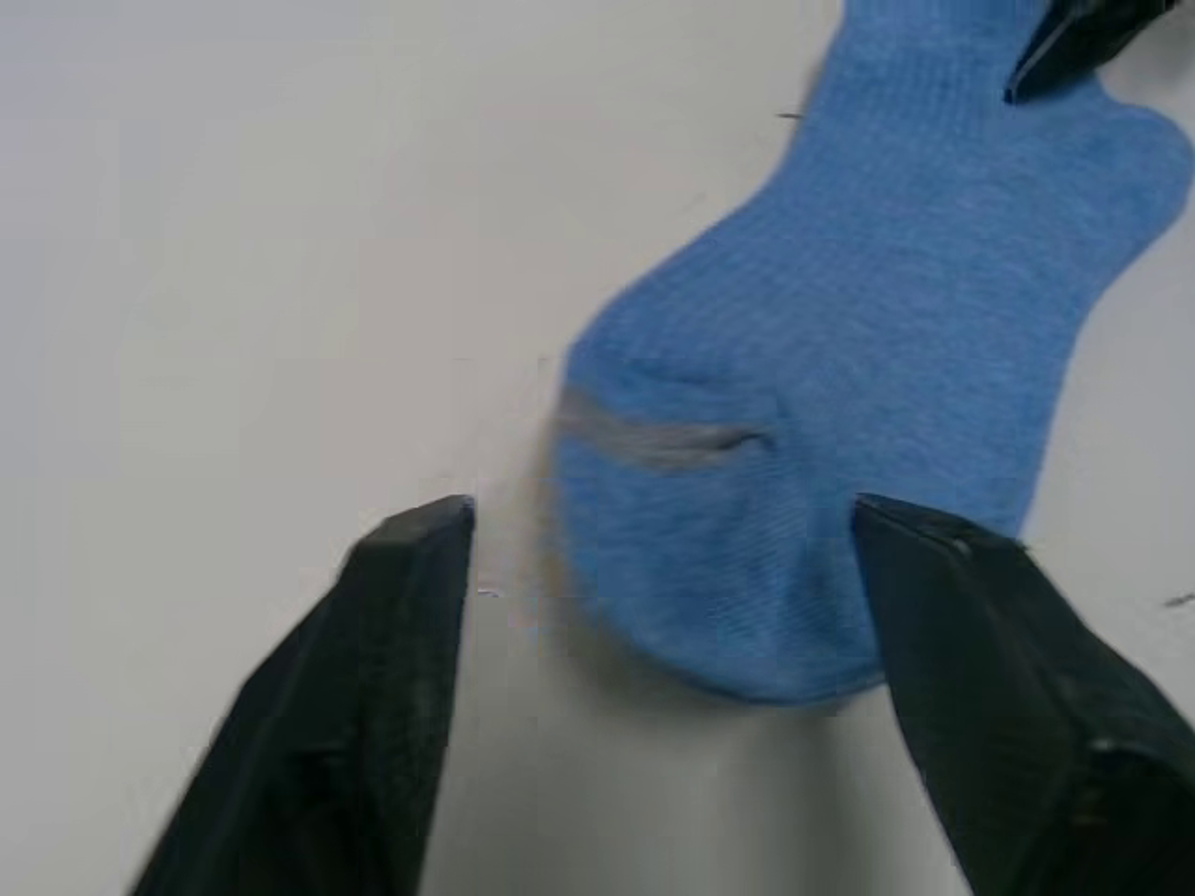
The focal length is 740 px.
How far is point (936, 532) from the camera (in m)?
0.078
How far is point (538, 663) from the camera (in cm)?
10.8
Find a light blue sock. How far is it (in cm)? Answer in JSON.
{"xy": [865, 335], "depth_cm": 12.6}
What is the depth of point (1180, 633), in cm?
11.8
